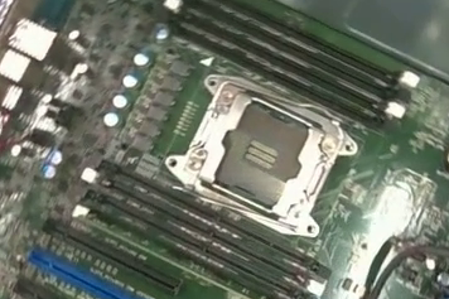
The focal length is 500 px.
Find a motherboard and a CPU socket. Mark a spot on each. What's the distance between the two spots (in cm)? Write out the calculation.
Motherboard: pixel (225, 165), depth: about 30.5 cm
CPU socket: pixel (261, 154), depth: about 30.5 cm
Offset in the image plane: about 2.3 cm
Depth offset = 30.5 - 30.5 = 0.0 cm
Straight-line distance = sqrt(offset in the image plane^2 + depth offset^2) = sqrt(2.3^2 + 0.0^2) = 2.3 cm
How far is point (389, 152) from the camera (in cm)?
30.7
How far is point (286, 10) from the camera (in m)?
0.31
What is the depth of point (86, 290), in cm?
29.8
